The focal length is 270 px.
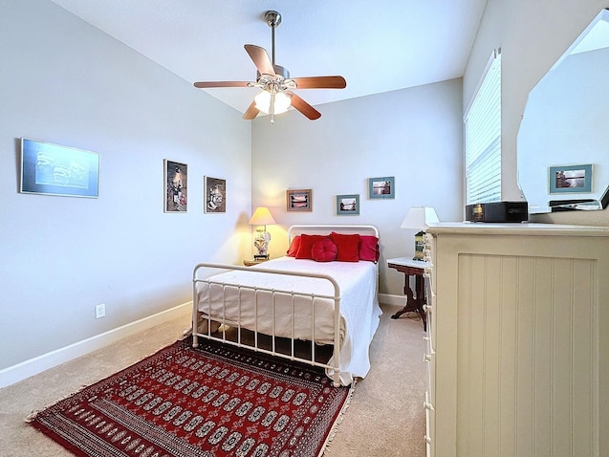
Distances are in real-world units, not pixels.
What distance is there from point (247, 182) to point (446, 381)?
13.1ft

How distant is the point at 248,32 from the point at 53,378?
10.5ft

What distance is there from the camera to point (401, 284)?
3552 millimetres

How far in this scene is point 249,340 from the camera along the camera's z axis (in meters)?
2.51

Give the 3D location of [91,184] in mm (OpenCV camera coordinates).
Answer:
(-1880, -393, 2365)

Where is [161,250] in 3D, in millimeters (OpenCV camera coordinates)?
(-1629, 243, 3046)

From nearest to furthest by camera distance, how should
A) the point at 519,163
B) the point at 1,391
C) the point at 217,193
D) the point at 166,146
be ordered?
the point at 519,163 → the point at 1,391 → the point at 166,146 → the point at 217,193

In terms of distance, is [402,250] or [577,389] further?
[402,250]

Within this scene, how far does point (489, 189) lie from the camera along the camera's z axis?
2.22m

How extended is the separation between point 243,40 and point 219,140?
1562 mm

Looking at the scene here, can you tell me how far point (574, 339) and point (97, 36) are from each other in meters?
3.72

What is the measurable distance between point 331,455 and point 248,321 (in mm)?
1087

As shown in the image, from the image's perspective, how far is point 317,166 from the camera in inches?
158

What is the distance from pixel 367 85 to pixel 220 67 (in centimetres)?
178

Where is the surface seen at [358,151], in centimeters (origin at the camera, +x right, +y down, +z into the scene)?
(75, -108, 376)

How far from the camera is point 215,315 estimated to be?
2328mm

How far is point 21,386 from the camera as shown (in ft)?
6.15

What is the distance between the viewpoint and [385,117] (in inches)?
141

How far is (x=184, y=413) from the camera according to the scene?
160 centimetres

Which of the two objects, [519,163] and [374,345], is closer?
[519,163]

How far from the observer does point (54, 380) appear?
6.40ft

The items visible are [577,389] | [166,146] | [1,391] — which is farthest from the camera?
[166,146]

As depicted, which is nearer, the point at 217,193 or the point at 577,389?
the point at 577,389
